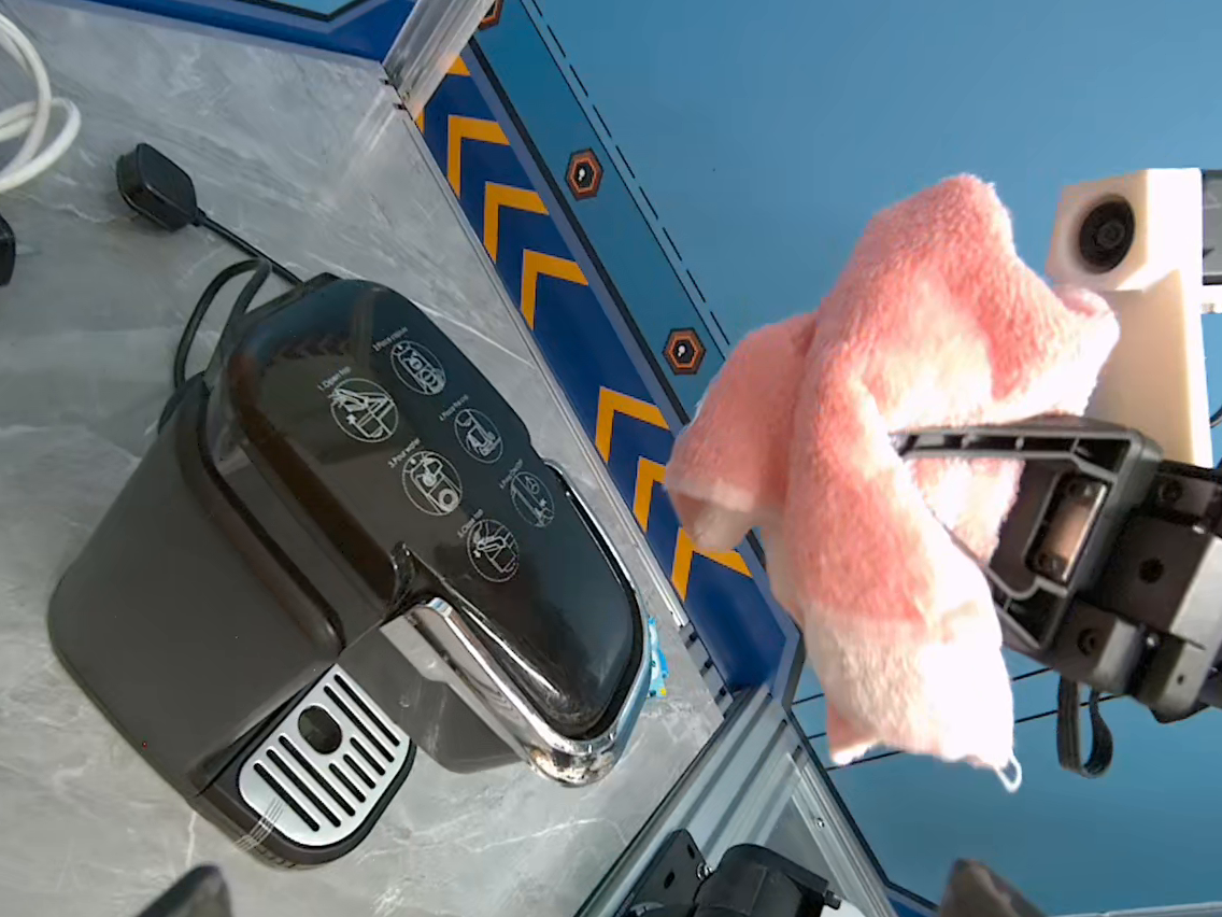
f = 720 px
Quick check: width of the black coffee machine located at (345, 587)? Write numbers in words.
seventeen centimetres
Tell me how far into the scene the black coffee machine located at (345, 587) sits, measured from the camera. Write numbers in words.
twenty-four centimetres
